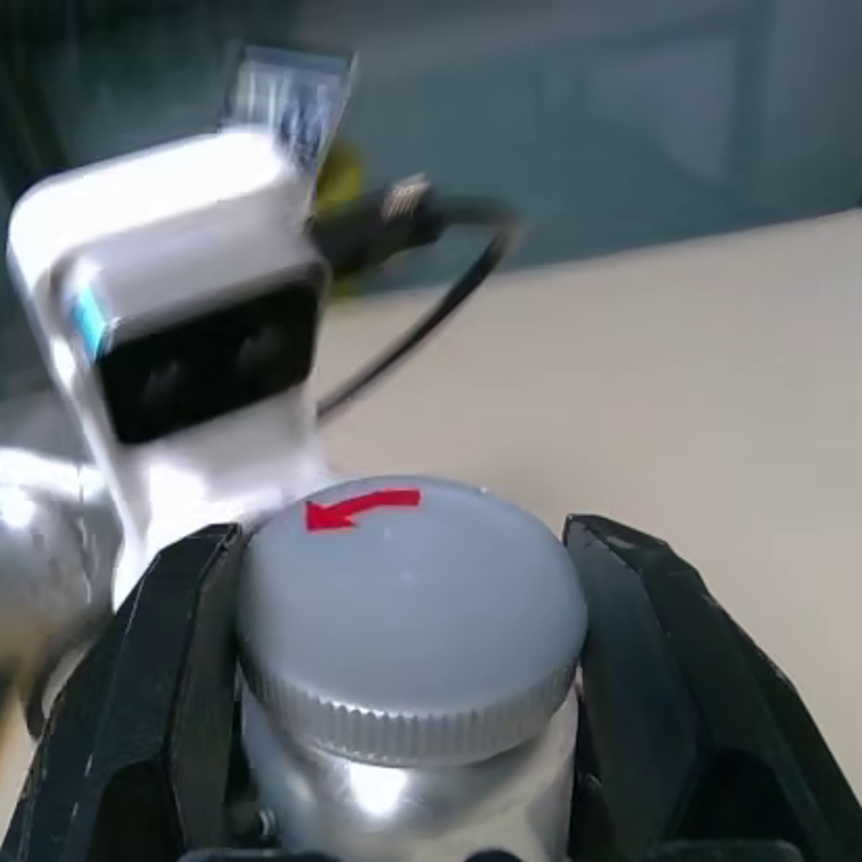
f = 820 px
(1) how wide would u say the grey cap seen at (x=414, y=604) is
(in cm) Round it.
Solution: ~5 cm
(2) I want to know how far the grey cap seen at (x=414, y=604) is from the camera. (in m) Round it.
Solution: ~0.11 m
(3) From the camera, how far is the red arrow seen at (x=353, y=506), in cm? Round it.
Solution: ~13 cm
